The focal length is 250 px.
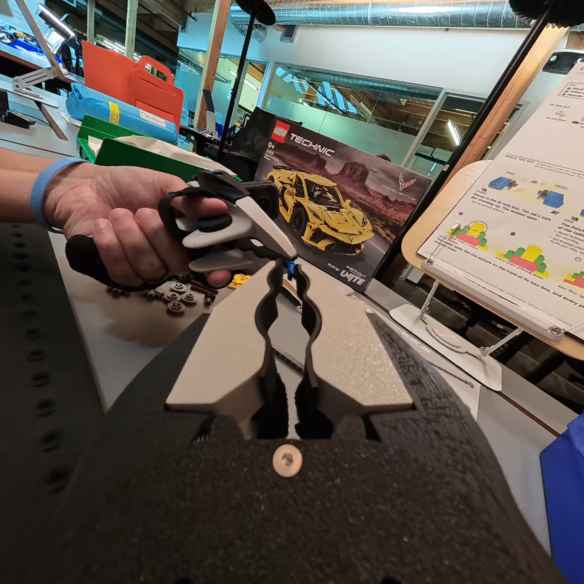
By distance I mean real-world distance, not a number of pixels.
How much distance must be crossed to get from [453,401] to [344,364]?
0.029m

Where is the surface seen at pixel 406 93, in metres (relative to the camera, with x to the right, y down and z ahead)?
(1.739, -3.026, 3.730)

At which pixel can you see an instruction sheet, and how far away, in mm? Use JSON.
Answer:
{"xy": [518, 227], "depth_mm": 410}

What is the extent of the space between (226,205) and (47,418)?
168 mm

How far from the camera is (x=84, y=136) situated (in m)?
0.542

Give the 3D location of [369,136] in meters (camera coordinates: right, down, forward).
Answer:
(1.290, -2.603, 4.099)

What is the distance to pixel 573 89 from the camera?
1.413 feet

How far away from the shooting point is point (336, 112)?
14.799 feet

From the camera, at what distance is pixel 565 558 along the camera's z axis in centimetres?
19.4

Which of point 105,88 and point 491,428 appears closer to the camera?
point 491,428

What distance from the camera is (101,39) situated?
4725 millimetres

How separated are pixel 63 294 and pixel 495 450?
0.492 meters

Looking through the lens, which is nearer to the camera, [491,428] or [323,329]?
[323,329]

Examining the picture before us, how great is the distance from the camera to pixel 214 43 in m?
4.084

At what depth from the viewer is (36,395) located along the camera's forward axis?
14.3cm

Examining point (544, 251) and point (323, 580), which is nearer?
point (323, 580)

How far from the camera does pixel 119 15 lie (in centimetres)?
488.0

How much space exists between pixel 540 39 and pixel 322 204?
2.624 metres
